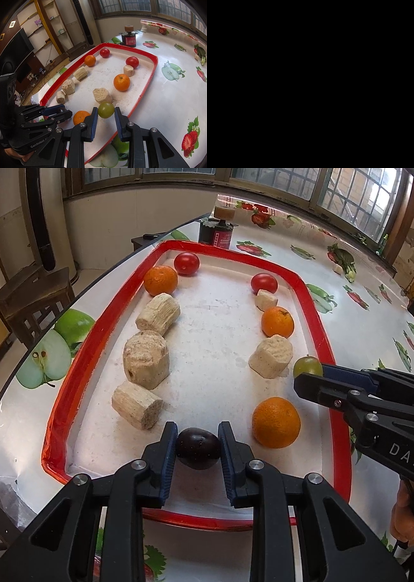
Please verify whether the lens is less than 8 cm from the spot at (x=117, y=103).
no
Where along the depth axis is the green plum seen at (x=106, y=111), counting from the camera? Roughly is fine.
roughly 11 cm
How much distance lies between the green plum seen at (x=106, y=111) and the spot at (x=103, y=32), point to point? Roughly is fine.
roughly 208 cm
what is distance of the spot at (x=136, y=110) to the camera
Roughly is fine.
roughly 14 cm
i need the depth for the spot at (x=59, y=84)
Roughly is fine.
roughly 21 cm
please estimate depth for the spot at (x=43, y=69)
Roughly is fine.
roughly 130 cm
